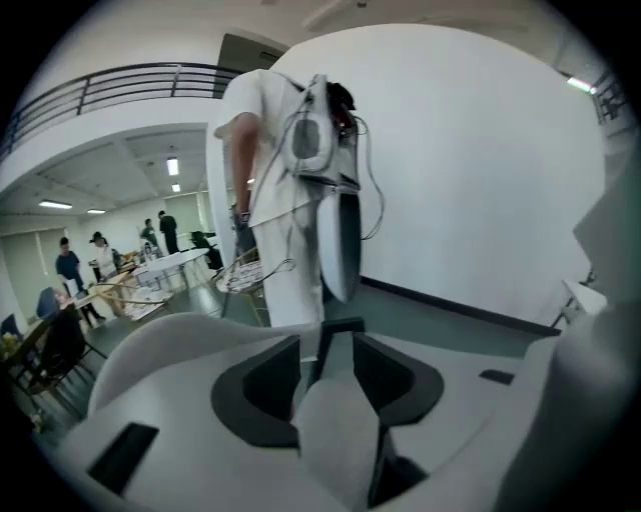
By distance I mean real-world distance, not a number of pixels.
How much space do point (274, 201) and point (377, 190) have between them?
114.3cm

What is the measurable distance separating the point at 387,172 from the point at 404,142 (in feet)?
0.965

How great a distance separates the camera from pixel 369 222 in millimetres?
1420

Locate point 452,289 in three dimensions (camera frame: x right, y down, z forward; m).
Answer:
(1.114, 0.264, 1.052)

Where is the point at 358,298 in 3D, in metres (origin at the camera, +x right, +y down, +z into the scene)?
(0.348, 0.391, 1.439)

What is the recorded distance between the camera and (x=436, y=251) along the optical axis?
3.551 feet

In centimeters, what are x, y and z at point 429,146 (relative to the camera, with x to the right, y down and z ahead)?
(82.0, -87.0, 85.6)

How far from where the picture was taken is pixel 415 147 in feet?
3.042

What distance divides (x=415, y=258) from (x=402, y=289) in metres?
0.350

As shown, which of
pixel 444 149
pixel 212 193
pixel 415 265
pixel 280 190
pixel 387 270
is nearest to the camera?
pixel 280 190

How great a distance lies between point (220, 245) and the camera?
209.8 centimetres

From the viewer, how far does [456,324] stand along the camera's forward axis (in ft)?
3.093

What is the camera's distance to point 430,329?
3.202ft

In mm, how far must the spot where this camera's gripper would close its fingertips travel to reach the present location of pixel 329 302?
1362

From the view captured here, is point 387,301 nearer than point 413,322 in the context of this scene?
No

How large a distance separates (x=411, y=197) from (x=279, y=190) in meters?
1.130

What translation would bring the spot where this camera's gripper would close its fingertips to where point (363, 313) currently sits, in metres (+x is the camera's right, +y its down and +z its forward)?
(0.342, 0.422, 1.135)

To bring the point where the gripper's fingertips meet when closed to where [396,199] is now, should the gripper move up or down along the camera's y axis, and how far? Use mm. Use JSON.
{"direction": "up", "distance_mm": 571}

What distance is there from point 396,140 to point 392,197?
1.639 ft

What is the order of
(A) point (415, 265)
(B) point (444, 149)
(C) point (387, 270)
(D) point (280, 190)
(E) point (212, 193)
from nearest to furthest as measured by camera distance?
(D) point (280, 190) < (B) point (444, 149) < (A) point (415, 265) < (C) point (387, 270) < (E) point (212, 193)

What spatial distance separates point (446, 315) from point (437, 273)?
384 millimetres

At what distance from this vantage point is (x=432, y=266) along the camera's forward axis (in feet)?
3.722

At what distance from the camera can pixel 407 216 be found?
45.90 inches

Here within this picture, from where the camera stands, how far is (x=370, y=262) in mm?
1553

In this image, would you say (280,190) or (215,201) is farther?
(215,201)

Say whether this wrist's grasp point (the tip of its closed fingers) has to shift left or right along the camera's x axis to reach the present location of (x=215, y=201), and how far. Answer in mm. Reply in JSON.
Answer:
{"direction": "left", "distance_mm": 1595}

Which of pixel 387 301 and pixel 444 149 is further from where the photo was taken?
pixel 387 301
